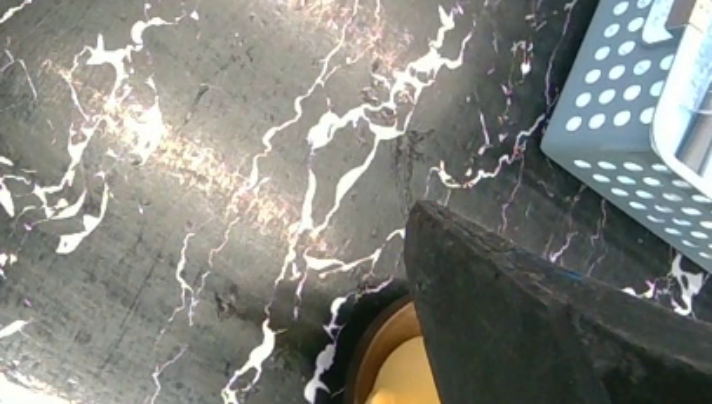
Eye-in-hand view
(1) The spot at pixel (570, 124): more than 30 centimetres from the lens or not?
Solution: yes
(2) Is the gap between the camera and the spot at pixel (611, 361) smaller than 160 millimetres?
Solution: yes
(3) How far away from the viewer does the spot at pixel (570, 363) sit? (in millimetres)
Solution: 96
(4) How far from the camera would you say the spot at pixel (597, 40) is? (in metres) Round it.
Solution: 0.44
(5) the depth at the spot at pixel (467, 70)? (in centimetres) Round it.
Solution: 42
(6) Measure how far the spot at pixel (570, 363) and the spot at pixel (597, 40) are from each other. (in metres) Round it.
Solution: 0.38
